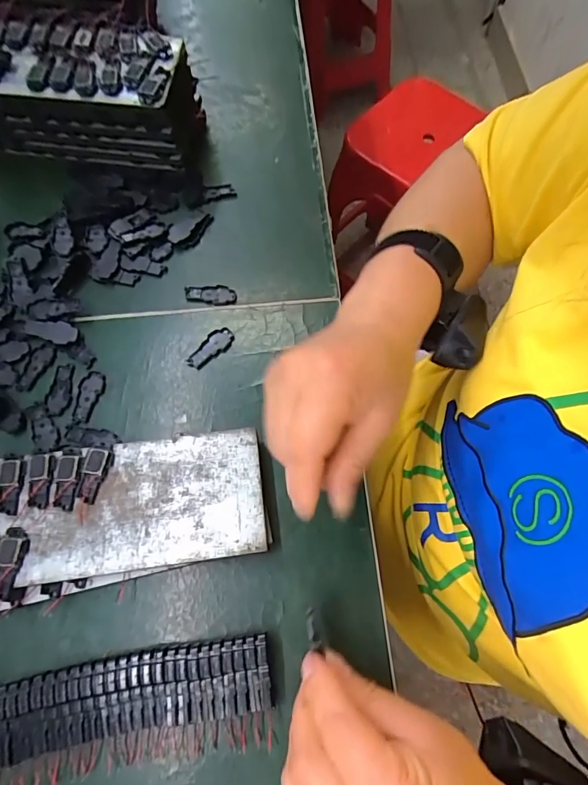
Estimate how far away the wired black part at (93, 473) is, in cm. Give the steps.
Edges: (108, 448), (83, 503)
Real span ≈ 3.8 cm
Span in pixels = √((108 - 83)² + (503 - 448)²) = 60 px
Focal length ≈ 410 px
Depth = focal length × real span / span in pixels = 410 × 3.8 / 60 = 26.0 cm
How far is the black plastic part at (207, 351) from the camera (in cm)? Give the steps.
Edges: (229, 328), (190, 367)
Real span ≈ 4.0 cm
Span in pixels = √((229 - 190)² + (367 - 328)²) = 55 px
Depth = focal length × real span / span in pixels = 410 × 4.0 / 55 = 29.8 cm
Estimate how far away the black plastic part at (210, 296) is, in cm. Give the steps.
Edges: (185, 295), (237, 295)
Real span ≈ 4.1 cm
Span in pixels = 237 - 185 = 52 px
Depth = focal length × real span / span in pixels = 410 × 4.1 / 52 = 32.3 cm
